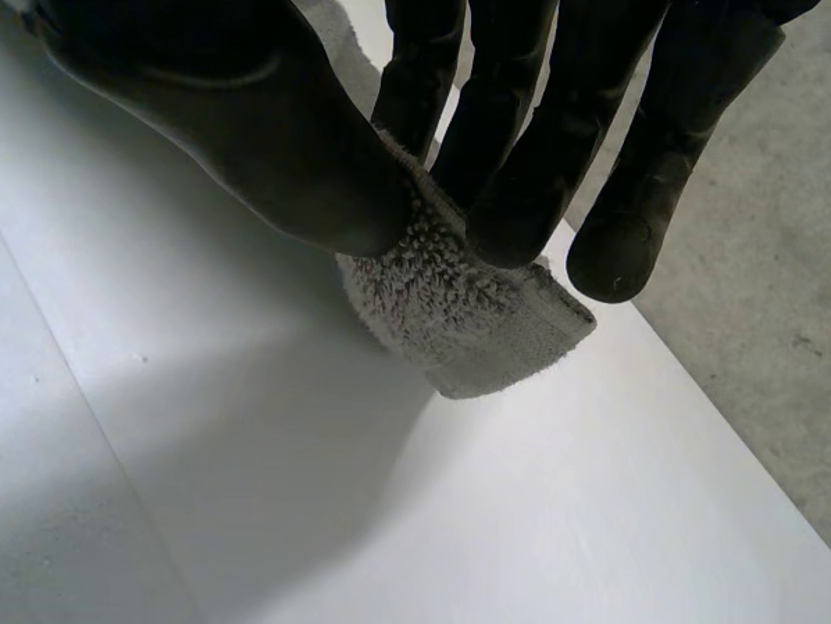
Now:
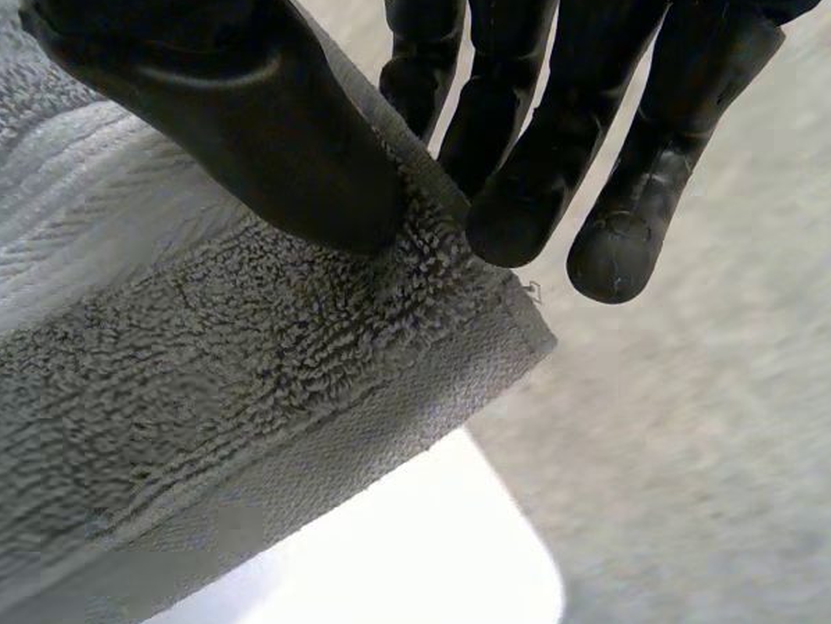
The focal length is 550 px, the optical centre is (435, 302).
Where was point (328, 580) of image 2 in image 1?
[655, 571]
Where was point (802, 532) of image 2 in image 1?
out of view
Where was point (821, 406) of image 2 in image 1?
out of view
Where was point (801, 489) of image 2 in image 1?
out of view
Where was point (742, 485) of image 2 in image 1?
out of view
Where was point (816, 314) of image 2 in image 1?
out of view
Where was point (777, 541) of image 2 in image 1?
out of view
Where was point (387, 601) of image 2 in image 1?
[718, 604]
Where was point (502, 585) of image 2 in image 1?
[812, 593]
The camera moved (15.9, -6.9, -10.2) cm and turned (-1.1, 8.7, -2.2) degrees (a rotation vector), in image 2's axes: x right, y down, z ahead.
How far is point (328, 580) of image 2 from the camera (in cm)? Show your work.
Same point in image 1: (655, 571)
Lens distortion: small
Without the rotation = (655, 571) rotated by (1.1, -8.7, 2.2) degrees = (552, 552)
Parallax in x = 552 - 328 = 224 px
Pixels from centre = 552 - 435 = 117 px
Depth = (focal length · move right - pixels from centre · move ahead) / parallax = (550 · 15.9 - 117 · (-10.2)) / 224 = (8745 - (-1193.4)) / 224 = 9938.4 / 224 = 44.4 cm
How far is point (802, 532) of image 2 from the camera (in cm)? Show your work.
Same point in image 1: out of view, so can't triangulate
Depth ≈ 57.8 cm
